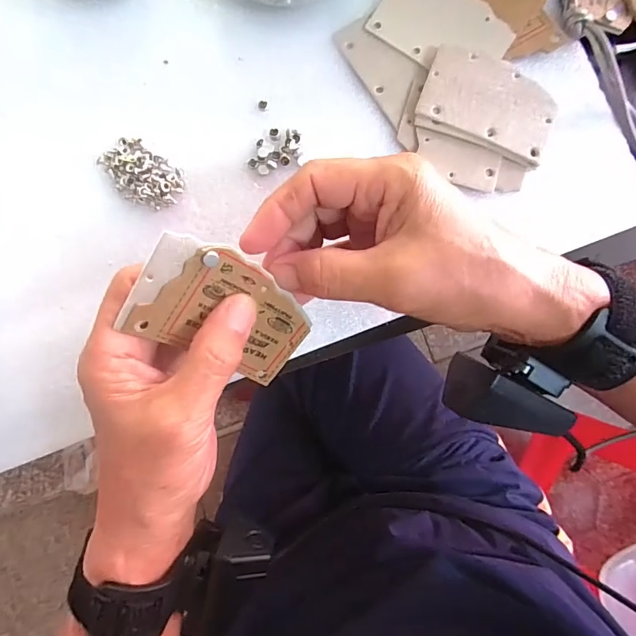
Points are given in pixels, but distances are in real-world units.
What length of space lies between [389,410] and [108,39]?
37.2cm

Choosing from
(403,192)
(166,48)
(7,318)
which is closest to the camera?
(403,192)

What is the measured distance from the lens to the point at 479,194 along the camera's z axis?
27.7 centimetres

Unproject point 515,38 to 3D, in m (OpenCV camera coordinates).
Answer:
(0.129, -0.183, 0.285)

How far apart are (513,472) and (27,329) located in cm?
43.2

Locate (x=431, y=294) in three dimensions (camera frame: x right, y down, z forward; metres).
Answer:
(0.047, -0.010, 0.179)

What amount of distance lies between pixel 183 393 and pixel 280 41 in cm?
23.9

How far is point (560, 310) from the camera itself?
0.601 ft

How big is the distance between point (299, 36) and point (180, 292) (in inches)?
7.97

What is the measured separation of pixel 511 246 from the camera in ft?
0.610

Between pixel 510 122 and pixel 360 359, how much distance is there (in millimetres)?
244

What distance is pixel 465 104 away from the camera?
27.0 cm

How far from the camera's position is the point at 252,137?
0.910 feet

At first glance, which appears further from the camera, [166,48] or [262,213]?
[166,48]

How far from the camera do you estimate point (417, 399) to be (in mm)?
426

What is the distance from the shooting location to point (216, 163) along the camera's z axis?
10.85 inches

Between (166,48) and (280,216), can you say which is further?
(166,48)

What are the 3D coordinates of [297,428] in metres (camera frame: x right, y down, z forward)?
(-0.022, 0.116, 0.455)

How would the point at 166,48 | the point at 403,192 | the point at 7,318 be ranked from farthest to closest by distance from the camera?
the point at 166,48 > the point at 7,318 > the point at 403,192

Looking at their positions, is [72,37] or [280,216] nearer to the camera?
[280,216]

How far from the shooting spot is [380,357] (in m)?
0.438

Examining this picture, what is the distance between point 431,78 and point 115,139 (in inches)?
7.97

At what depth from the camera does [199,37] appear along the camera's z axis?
0.287m
